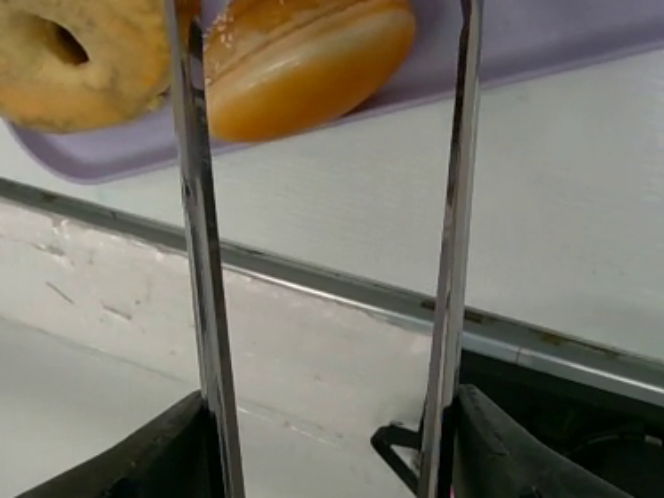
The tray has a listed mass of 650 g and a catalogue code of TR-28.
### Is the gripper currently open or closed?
The gripper is open.

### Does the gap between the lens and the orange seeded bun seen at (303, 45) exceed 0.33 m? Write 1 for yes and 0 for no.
0

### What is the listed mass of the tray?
650 g

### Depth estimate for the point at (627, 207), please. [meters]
0.255 m, roughly.

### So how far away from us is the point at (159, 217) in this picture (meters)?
Roughly 0.335 m.

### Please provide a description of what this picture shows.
Two metallic gripper fingers extend over a pale surface towards a light purple tray that holds a ring-shaped bread item and a shiny, golden-brown bun.

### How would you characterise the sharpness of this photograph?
The image is somewhat soft and lacks fine detail.

